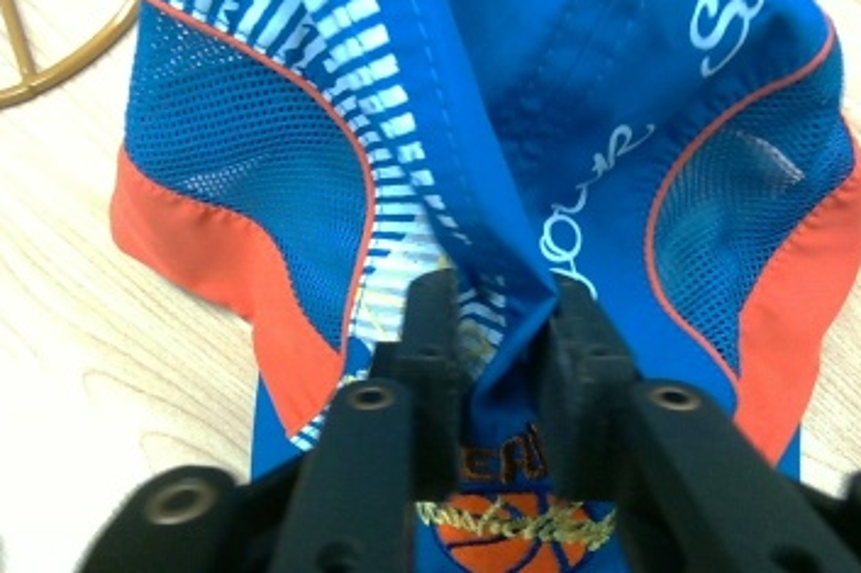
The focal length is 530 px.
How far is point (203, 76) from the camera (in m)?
0.104
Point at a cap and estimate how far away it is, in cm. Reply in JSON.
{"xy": [518, 135], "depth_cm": 10.7}
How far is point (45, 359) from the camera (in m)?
0.170
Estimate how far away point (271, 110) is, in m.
0.109
